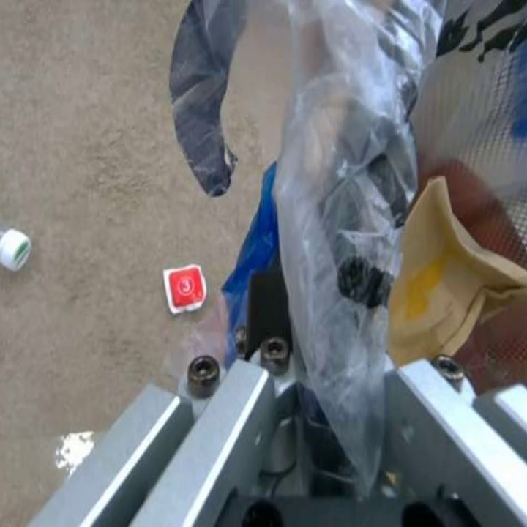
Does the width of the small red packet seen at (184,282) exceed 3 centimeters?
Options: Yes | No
Yes
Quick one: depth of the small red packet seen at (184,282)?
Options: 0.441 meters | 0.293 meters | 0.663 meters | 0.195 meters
0.441 meters
